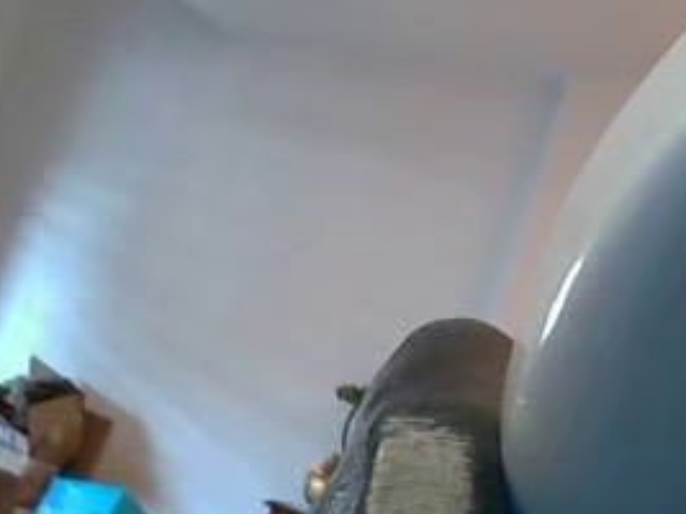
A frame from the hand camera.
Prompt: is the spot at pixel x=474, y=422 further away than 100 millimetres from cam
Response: no

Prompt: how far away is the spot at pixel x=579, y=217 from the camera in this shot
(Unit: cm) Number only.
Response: 6.7

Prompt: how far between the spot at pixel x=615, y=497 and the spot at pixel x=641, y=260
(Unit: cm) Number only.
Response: 1.5

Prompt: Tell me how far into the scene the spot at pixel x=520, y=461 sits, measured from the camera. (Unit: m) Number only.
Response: 0.067

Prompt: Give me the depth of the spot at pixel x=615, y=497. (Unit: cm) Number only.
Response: 6.3

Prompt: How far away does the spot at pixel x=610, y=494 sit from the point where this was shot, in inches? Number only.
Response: 2.5

